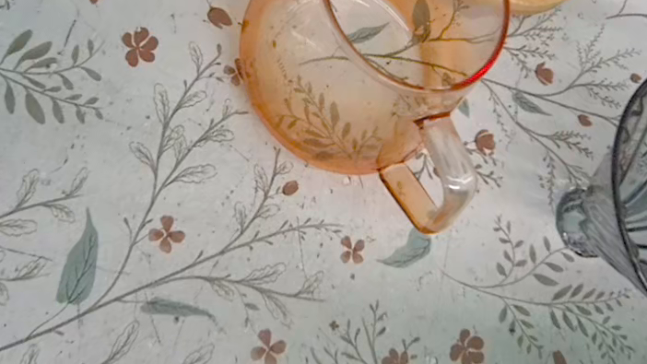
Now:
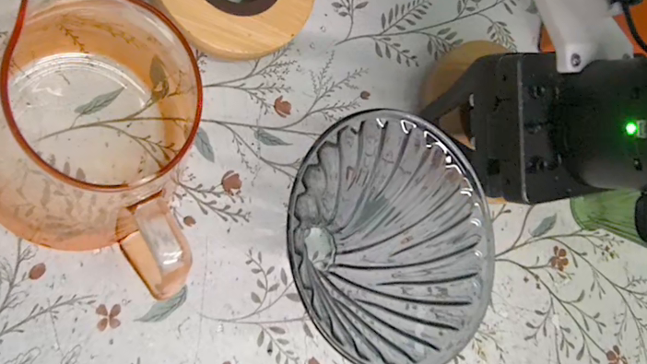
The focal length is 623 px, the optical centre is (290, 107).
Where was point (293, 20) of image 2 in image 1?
out of view
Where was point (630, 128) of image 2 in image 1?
moved
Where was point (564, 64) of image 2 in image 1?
moved
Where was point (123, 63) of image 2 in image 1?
out of view
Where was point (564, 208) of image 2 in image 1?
out of view
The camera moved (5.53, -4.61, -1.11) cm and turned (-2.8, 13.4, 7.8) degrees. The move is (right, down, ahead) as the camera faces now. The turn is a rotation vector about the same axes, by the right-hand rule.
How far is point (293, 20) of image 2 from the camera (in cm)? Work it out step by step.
In image 1: out of view, so can't triangulate
Depth by eye: about 35.0 cm
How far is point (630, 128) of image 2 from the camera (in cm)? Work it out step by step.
In image 1: it moved, so can't triangulate
Depth by eye: about 26.4 cm
